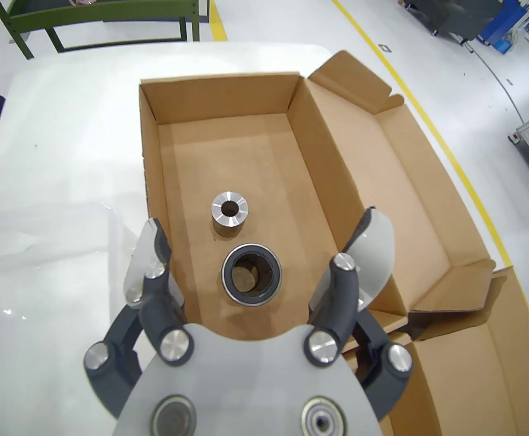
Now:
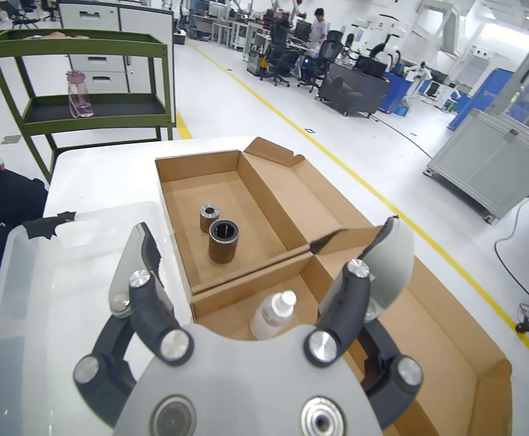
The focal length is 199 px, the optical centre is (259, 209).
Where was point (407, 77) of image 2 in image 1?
[521, 3]
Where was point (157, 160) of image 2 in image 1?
[144, 84]
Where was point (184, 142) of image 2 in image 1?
[204, 47]
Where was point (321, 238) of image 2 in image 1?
[436, 312]
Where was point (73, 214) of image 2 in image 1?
out of view
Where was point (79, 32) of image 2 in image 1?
out of view
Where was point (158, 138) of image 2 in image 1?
[183, 38]
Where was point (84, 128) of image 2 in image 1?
[82, 19]
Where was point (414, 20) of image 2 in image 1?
out of view
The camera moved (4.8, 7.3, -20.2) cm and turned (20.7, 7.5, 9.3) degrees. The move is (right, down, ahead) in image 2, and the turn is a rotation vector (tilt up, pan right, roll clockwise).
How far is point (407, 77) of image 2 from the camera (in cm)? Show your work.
Match in image 1: (521, 3)
Lens distortion: too large to triangulate
Depth by eye ≈ 338.1 cm
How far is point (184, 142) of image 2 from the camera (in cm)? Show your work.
Match in image 1: (204, 47)
Lens distortion: too large to triangulate
Depth by eye ≈ 61.3 cm
